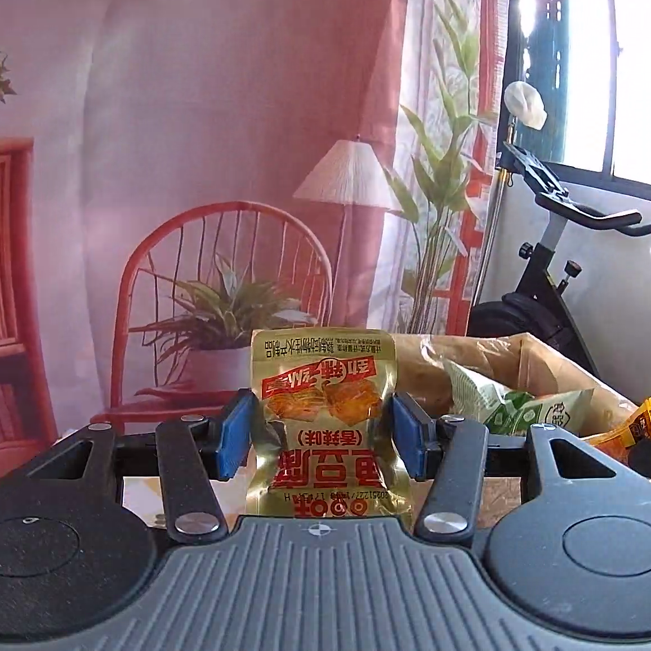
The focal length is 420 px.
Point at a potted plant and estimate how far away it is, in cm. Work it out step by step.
Position in the image: (204, 344)
Opposite edges: (154, 372), (250, 279)
Apparent span = sqrt((250 - 154)^2 + (372 - 279)^2) = 134 px
Actual span ≈ 22.6 cm
Depth = focal length * actual span / apparent span = 420 * 22.6 / 134 = 70.8 cm
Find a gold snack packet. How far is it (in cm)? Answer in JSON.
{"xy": [323, 385], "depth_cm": 14.0}
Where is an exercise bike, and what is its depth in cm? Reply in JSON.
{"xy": [536, 308], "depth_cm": 119.5}
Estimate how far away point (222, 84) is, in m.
0.567
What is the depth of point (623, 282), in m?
1.161
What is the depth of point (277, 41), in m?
0.590
